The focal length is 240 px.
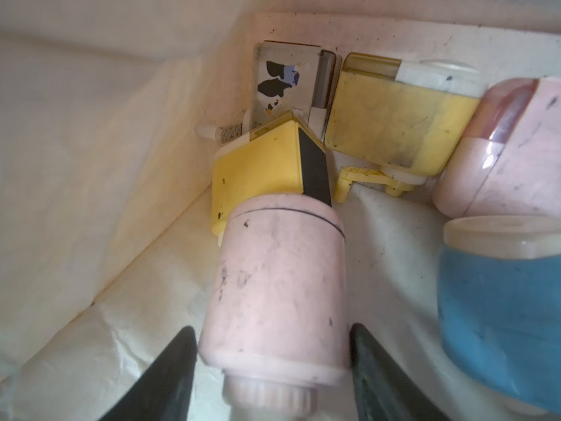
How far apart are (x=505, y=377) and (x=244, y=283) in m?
0.107

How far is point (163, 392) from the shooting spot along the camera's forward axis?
0.220 feet

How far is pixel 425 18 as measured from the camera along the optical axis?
0.159 meters

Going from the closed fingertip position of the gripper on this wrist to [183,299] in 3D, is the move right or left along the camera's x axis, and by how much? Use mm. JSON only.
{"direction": "left", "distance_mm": 60}

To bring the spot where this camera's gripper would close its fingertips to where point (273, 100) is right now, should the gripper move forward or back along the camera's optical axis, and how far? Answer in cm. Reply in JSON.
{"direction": "forward", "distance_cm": 7.3}

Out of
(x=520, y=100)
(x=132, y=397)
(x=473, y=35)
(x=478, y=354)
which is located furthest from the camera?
(x=473, y=35)

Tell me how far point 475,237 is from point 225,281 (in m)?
0.111

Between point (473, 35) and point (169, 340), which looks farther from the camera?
point (473, 35)

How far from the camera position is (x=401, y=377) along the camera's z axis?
0.070m

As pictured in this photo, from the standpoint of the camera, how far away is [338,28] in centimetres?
17.7

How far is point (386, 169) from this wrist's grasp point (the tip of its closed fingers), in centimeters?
13.5

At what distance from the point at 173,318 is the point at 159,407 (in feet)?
0.276

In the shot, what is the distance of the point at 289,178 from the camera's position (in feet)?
0.414

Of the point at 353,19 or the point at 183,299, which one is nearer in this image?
the point at 183,299

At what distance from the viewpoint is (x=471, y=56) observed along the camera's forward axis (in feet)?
0.528

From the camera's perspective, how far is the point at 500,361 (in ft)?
0.320

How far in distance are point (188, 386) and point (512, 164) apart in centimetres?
19.1

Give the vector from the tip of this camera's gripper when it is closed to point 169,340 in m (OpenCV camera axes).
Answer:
(-0.062, 0.021, 0.040)

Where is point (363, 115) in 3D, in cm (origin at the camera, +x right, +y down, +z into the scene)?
(5.6, -5.9, 16.0)

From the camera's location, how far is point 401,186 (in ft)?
0.593

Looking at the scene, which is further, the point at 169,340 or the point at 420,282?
the point at 420,282

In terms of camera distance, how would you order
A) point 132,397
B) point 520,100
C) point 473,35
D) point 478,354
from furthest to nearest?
1. point 473,35
2. point 520,100
3. point 478,354
4. point 132,397

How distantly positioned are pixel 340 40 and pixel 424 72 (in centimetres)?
7.0

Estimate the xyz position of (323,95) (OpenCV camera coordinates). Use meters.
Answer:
(0.029, -0.074, 0.162)

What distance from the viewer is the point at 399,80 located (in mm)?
146

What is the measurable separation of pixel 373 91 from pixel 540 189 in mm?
105

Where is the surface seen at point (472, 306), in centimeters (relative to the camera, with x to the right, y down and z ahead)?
(8.3, 3.9, 10.7)
